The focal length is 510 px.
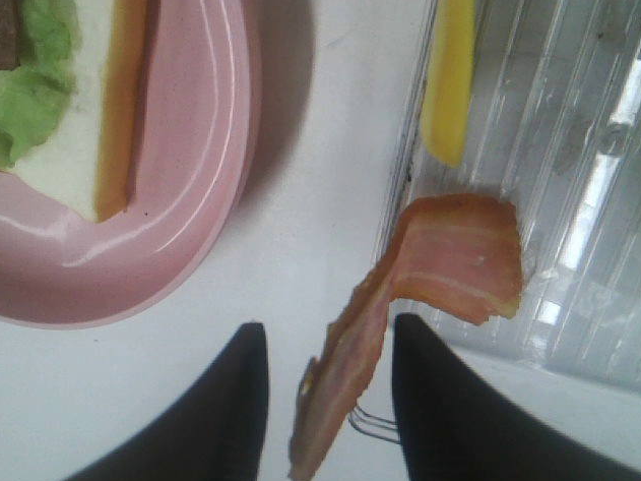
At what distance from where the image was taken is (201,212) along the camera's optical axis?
196 mm

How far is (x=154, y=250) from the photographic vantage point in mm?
210

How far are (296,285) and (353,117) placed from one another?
7.5cm

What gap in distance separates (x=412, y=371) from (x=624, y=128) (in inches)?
4.90

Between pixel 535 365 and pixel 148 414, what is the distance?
0.614 ft

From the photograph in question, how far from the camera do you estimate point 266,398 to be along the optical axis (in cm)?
11.7

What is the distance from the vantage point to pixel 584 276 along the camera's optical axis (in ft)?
0.622

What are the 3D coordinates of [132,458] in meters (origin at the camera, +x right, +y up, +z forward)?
(-0.025, -0.029, 0.069)

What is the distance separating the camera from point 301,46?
180mm

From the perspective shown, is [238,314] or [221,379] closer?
[221,379]

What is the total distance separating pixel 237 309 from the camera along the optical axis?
9.01 inches

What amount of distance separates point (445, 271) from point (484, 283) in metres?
0.015

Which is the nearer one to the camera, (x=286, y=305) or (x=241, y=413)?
(x=241, y=413)

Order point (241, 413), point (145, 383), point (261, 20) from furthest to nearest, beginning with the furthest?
1. point (145, 383)
2. point (261, 20)
3. point (241, 413)

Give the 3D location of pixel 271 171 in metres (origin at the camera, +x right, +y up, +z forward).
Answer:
(-0.019, 0.027, 0.200)

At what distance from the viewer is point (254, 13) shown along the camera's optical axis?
0.178 metres

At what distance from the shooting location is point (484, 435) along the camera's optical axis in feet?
0.236
